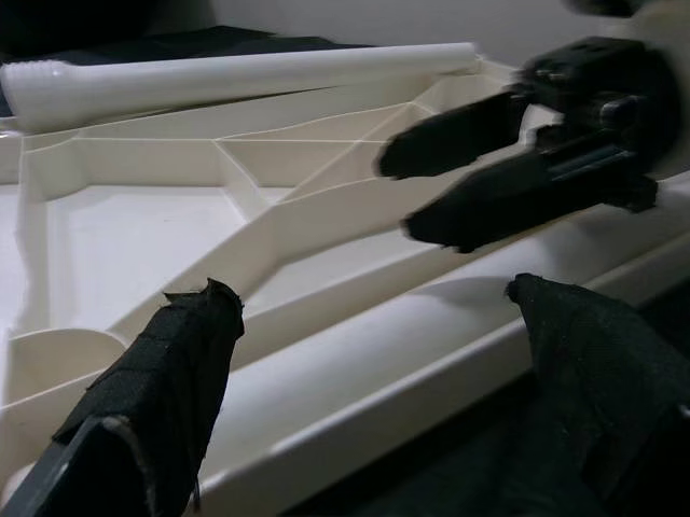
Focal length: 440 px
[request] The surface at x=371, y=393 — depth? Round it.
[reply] I'd say 6 in.
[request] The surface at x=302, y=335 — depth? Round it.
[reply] I'd say 7 in.
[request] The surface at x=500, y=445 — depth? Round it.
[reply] I'd say 6 in.
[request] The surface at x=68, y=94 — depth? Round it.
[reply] I'd say 13 in.
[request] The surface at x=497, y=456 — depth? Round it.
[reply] I'd say 6 in.
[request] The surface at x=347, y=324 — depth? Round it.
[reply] I'd say 6 in.
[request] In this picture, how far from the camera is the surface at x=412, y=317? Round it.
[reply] 6 in.
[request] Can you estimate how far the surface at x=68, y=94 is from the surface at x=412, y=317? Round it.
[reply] The distance is about 12 in.
